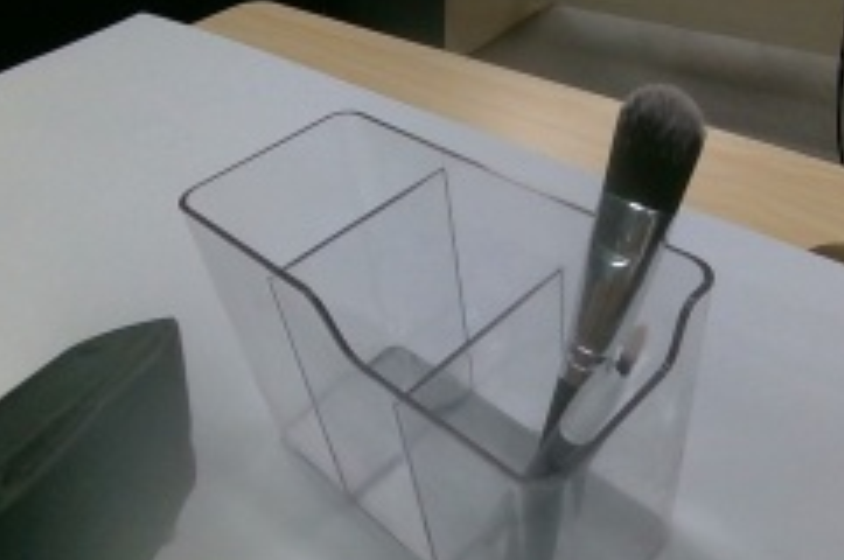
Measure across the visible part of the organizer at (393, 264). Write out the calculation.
Physical size ≈ 14.9 cm
Edge pixels: (265, 152), (670, 508)
Apparent size = sqrt((670 - 265)^2 + (508 - 152)^2) = 539 px
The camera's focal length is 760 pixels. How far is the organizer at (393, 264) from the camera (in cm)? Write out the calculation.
Depth = focal length * physical size / apparent size = 760 * 14.9 / 539 = 21.0 cm
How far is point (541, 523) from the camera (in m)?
0.15
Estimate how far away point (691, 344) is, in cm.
16.5
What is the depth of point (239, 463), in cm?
25.9
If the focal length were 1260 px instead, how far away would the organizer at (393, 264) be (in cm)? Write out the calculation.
Depth = focal length * physical size / apparent size = 1260 * 14.9 / 539 = 34.8 cm
